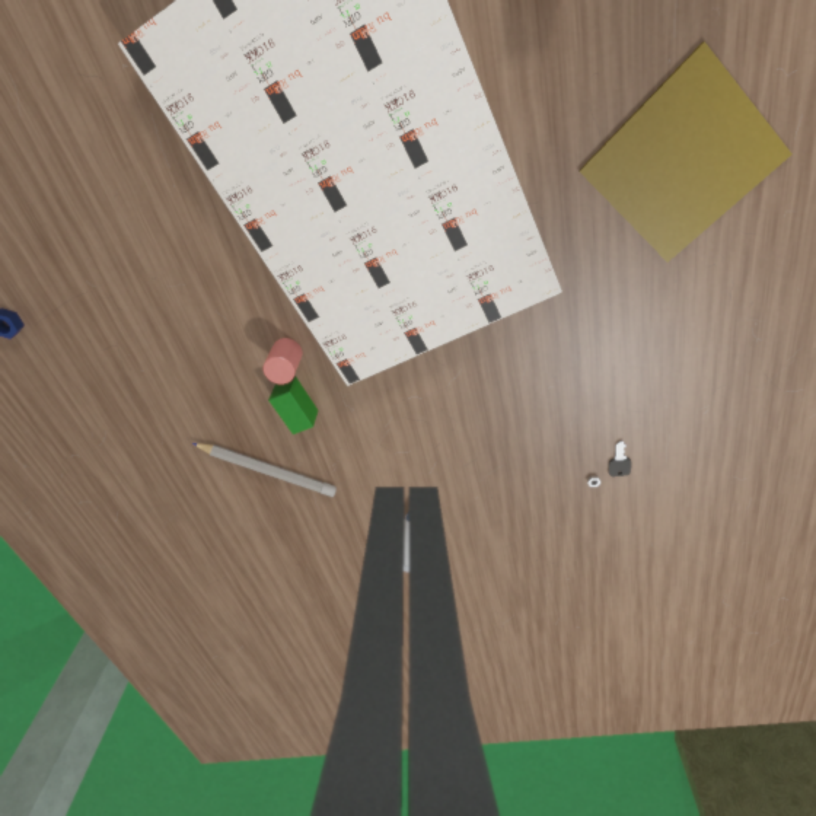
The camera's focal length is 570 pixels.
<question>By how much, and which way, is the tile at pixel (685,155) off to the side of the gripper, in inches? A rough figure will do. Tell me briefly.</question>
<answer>Estimate: 7 inches right.</answer>
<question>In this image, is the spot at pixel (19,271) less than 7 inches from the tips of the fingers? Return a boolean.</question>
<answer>false</answer>
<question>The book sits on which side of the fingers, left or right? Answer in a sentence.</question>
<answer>That's left.</answer>
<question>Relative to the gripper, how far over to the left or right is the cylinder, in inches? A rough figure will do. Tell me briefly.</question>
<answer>Roughly 4 inches left for the cylinder.</answer>
